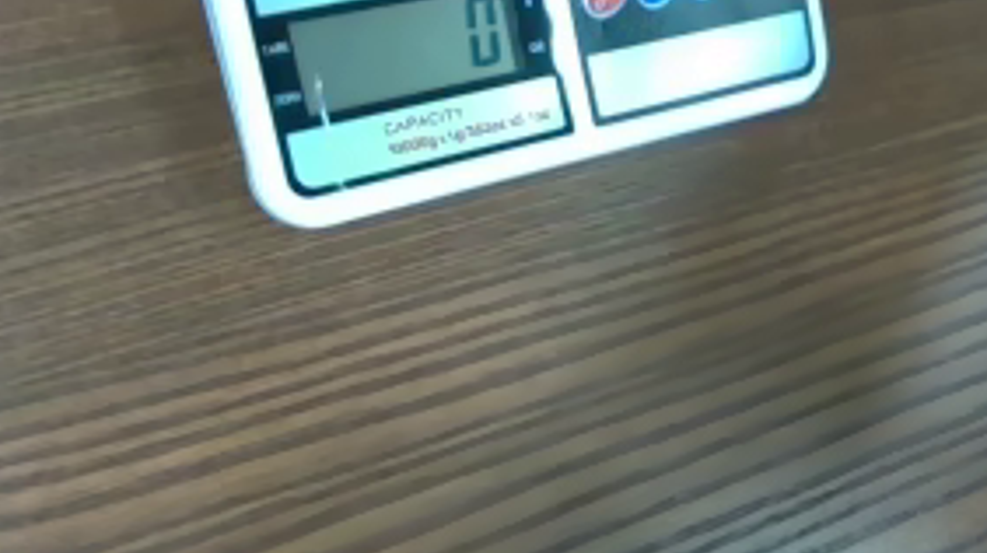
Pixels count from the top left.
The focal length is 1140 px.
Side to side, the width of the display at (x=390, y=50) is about 19 mm.
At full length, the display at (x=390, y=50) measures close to 50 mm.
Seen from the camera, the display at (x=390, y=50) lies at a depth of 243 mm.
